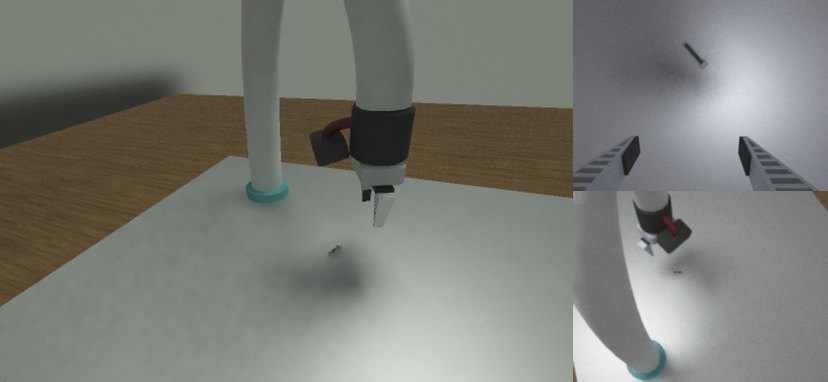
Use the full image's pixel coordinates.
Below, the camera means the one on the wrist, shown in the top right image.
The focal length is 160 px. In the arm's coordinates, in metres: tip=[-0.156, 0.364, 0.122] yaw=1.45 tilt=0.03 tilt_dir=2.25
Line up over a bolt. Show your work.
Bolt: at (696, 56)
Where the gripper would land: (692, 106)
Gap right in the image ≈ 0.004 m
Gap up in the image ≈ 0.052 m
Image right, in the arm's axes = (cos(yaw), sin(yaw)) = (cos(1.45), sin(1.45)) = (0.121, 0.993)
Image up, in the arm's axes = (-sin(yaw), cos(yaw)) = (-0.993, 0.121)
Move = gap right × image right + gap up × image up = 0.004 × (0.121, 0.993) + 0.052 × (-0.993, 0.121) = (-0.051, 0.010) m
Goal = tip + move = (-0.156, 0.364) + (-0.051, 0.010) = (-0.207, 0.374) m
Distance to move = √((-0.051)² + 0.010²) = 0.052 m
Already lined up (within 0.02 m)? 0.052 ≥ 0.02, so no
